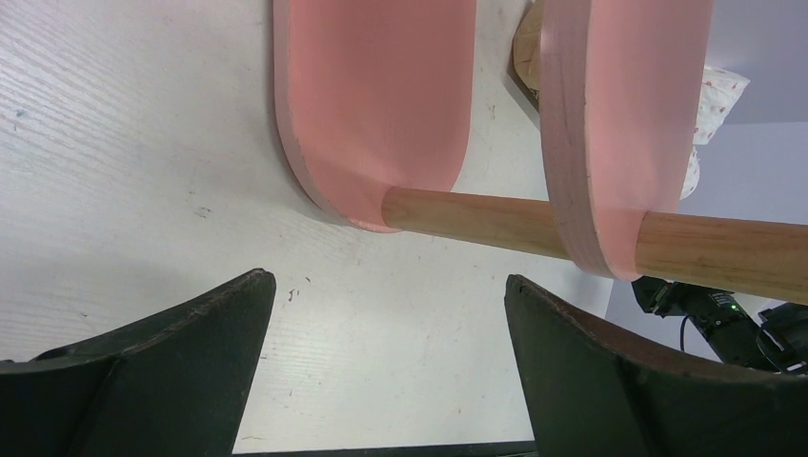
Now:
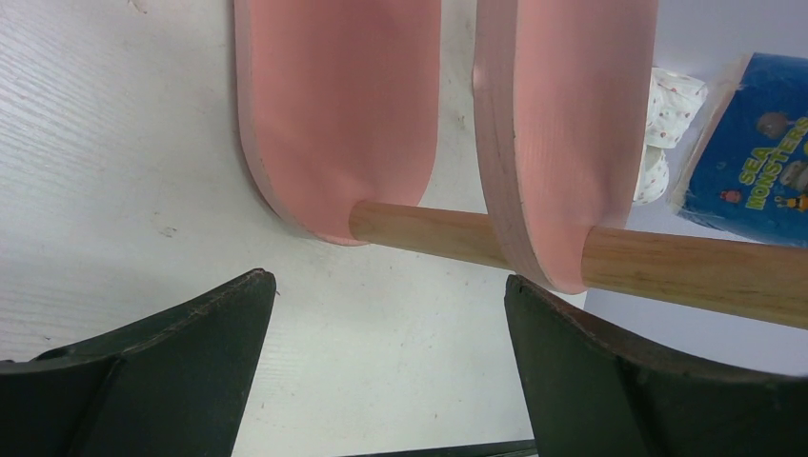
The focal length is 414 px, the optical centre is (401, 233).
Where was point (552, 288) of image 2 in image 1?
[607, 273]
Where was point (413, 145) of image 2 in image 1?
[445, 132]
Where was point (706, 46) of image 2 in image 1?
[746, 37]
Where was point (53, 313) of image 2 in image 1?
[90, 290]
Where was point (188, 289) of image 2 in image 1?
[220, 272]
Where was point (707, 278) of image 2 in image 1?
[782, 264]
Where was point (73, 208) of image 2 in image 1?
[111, 185]
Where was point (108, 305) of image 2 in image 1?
[142, 284]
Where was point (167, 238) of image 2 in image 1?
[201, 218]
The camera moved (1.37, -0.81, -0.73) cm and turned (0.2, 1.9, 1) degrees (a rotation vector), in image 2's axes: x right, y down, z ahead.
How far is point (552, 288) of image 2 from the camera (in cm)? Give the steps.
Match in image 1: (607, 273)
Lens distortion: small
Corrected for the turn = (607, 273) rotated by (-0.2, -1.9, -1) degrees = (591, 270)
Disparity in x = 591 - 552 = 39 px
Pixels from centre = 591 - 401 = 190 px
Depth = (focal length × move right - pixels from centre × move ahead) / disparity = (414 × 1.37 - 190 × (-0.73)) / 39 = (567.18 - (-138.7)) / 39 = 705.88 / 39 = 18.1 cm
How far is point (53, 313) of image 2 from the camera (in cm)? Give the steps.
Match in image 1: (90, 290)
Lens distortion: small
Corrected for the turn = (90, 290) rotated by (-0.2, -1.9, -1) degrees = (69, 299)
Disparity in x = 69 - 53 = 16 px
Pixels from centre = 69 - 401 = -332 px
Depth = (focal length × move right - pixels from centre × move ahead) / disparity = (414 × 1.37 - (-332) × (-0.73)) / 16 = (567.18 - 242.36) / 16 = 324.82 / 16 = 20.3 cm
